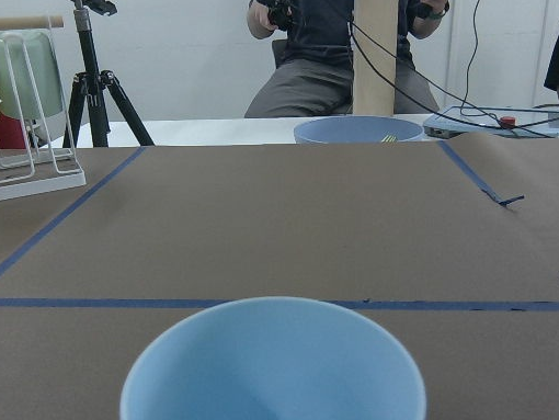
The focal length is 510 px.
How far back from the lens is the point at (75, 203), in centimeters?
Approx. 51 centimeters.
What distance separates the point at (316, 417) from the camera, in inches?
Approx. 7 inches.
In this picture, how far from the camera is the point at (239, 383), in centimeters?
Approx. 17 centimeters.
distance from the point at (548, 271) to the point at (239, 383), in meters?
Approx. 0.27 meters.
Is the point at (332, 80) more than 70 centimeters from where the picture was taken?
Yes.
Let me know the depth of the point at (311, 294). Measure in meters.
Approx. 0.33 meters.
